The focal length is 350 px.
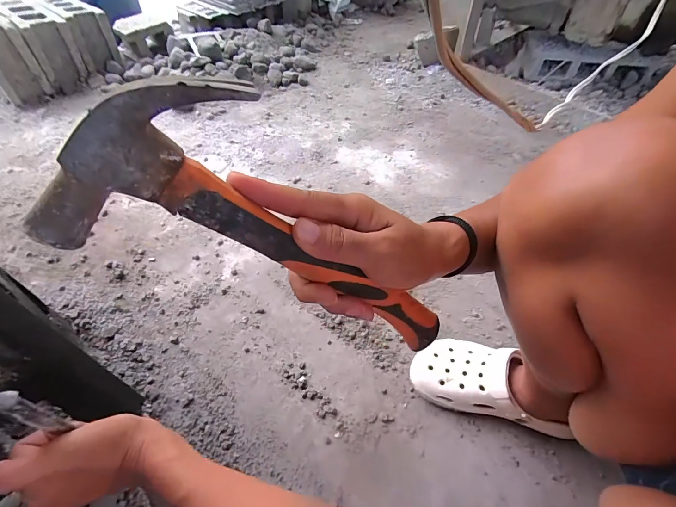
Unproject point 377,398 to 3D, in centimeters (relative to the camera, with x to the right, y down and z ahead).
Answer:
(6.1, 22.6, 54.2)

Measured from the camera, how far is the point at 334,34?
60.98 inches

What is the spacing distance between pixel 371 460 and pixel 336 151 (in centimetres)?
75.9

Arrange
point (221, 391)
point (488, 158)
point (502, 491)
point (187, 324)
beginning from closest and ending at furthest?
1. point (502, 491)
2. point (221, 391)
3. point (187, 324)
4. point (488, 158)

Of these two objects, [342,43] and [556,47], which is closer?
[556,47]

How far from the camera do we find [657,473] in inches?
12.35

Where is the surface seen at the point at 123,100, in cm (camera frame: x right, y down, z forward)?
(-8.5, -6.0, 13.8)

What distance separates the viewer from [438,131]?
104.1 centimetres

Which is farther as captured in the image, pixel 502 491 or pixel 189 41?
pixel 189 41

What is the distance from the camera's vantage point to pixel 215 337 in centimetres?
63.2

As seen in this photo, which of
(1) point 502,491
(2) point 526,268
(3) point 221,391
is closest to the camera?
(2) point 526,268

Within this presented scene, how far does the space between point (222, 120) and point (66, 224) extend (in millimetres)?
1060

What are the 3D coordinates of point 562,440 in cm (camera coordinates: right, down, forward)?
(31.3, 26.1, 48.8)

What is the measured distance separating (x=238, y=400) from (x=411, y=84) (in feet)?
3.823

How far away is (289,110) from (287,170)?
12.98 inches

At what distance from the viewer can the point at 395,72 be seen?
1.313 metres

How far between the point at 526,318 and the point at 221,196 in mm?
221

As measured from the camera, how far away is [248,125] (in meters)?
1.094

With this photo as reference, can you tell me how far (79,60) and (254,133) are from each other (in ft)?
2.293

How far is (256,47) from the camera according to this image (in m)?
1.314

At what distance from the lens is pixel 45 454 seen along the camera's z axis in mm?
236

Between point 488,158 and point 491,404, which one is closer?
point 491,404

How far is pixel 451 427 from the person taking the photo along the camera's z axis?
0.507m
